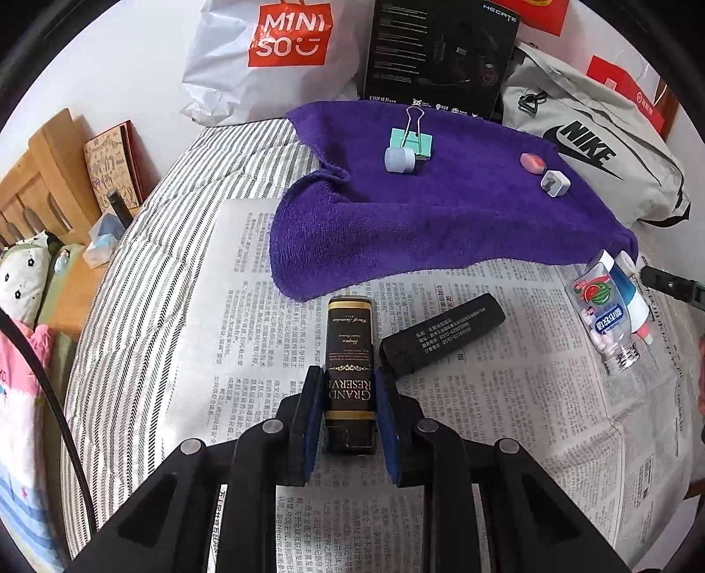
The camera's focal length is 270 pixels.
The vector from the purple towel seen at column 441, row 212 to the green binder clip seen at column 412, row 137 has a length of 0.142 m.
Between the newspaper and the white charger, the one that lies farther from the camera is the white charger.
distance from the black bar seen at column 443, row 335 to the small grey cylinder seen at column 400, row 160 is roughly 0.150 m
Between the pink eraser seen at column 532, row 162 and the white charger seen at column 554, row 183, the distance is 0.046 m.
